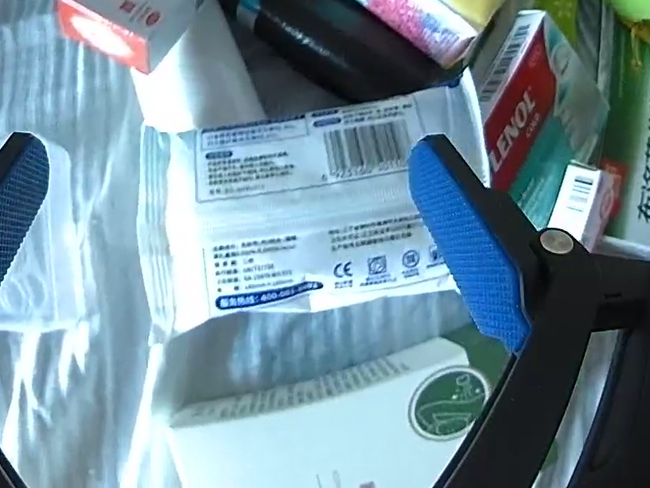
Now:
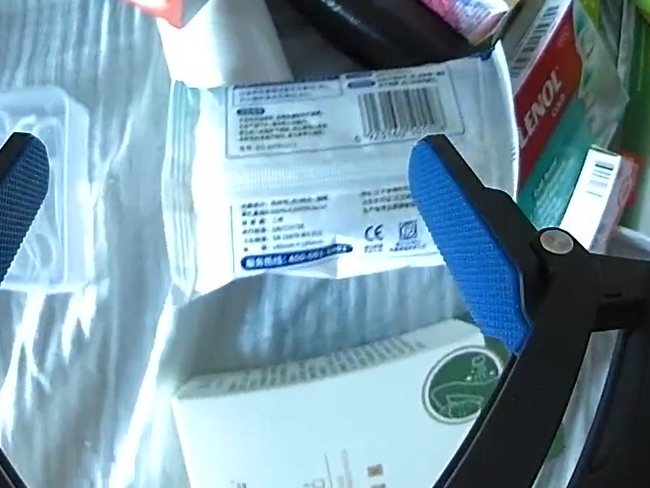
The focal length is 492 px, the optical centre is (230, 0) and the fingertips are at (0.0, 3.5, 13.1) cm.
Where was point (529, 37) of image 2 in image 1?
[500, 58]
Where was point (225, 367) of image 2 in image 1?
[216, 394]
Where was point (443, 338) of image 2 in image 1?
[428, 359]
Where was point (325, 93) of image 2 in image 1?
[291, 133]
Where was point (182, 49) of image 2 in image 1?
[152, 93]
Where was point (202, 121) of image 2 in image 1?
[173, 166]
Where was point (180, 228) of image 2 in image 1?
[157, 271]
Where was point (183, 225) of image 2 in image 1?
[160, 267]
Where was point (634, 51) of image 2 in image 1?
[614, 57]
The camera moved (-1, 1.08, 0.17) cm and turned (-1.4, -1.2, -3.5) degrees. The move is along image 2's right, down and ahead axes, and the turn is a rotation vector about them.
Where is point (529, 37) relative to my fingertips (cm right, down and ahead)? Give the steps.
In image 1: (500, 58)
Lens distortion: too large to triangulate
Depth: about 17.2 cm
Right of the camera: about 12.1 cm
Down from the camera: about 1.5 cm
Offset = (right, down, depth) - fingertips = (12.1, 1.5, 17.2) - (0.0, 3.5, 13.1) = (12.1, -2.0, 4.1) cm
Between the fingers? no
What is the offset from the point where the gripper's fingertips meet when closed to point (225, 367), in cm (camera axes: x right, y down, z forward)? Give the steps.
In image 1: (216, 394)
Lens distortion: too large to triangulate
Depth: about 16.0 cm
Right of the camera: about -0.2 cm
Down from the camera: about 15.0 cm
Offset = (right, down, depth) - fingertips = (-0.2, 15.0, 16.0) - (0.0, 3.5, 13.1) = (-0.2, 11.5, 2.9) cm
Between the fingers? no
